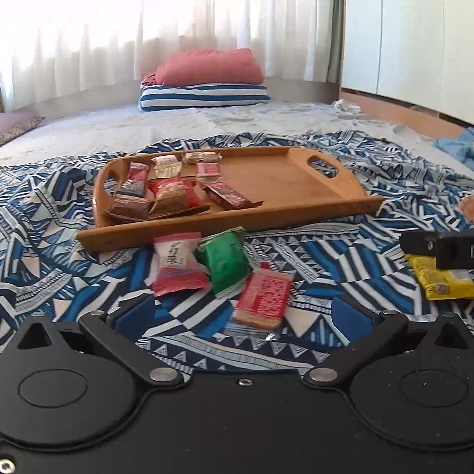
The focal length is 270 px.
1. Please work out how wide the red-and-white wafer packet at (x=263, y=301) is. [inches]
1.4
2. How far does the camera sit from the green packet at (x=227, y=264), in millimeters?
225
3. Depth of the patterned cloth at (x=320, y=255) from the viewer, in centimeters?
26.7
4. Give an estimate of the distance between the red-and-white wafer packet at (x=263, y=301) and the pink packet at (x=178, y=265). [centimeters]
7.5
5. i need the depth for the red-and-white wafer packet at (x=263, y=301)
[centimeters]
20.5
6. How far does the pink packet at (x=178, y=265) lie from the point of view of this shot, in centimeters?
21.8
